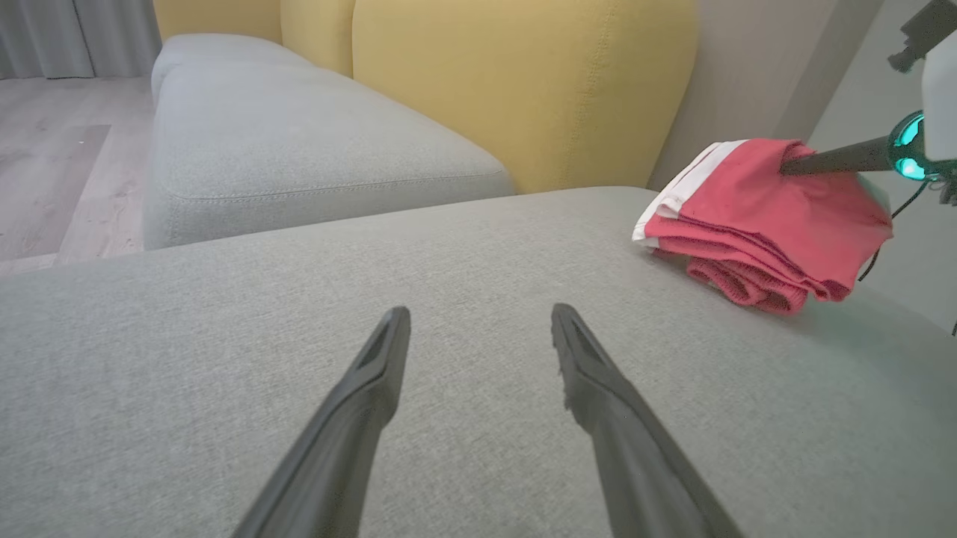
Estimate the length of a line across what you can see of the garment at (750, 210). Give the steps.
True size ≈ 15.3 cm
Edge pixels: (684, 169), (857, 277)
Size in pixels = √((857 − 684)² + (277 − 169)²) = 204 px
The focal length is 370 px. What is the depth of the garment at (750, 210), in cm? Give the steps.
Distance from the camera = focal length × true size ÷ size in pixels = 370 × 15.3 ÷ 204 = 27.8 cm
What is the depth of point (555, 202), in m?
0.467
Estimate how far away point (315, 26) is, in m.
1.541
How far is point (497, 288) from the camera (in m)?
0.261
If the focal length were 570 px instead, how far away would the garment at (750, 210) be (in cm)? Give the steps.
Distance from the camera = focal length × true size ÷ size in pixels = 570 × 15.3 ÷ 204 = 42.8 cm
